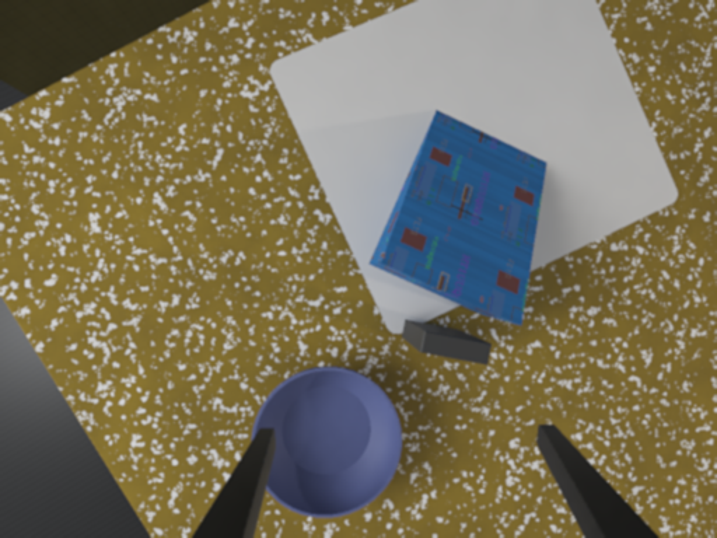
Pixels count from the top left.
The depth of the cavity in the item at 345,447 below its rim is 3.3 cm.
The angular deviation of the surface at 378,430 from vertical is 54 deg.
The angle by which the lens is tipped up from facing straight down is 5 deg.
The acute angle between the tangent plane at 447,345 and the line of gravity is 90 deg.
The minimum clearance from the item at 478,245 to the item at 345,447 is 9.3 cm.
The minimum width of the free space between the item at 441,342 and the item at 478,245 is 2.2 cm.
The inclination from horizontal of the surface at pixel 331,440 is 0 deg.
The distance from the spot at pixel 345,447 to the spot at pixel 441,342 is 15.4 cm.
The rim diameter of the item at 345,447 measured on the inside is 12.6 cm.
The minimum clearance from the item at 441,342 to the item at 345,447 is 4.7 cm.
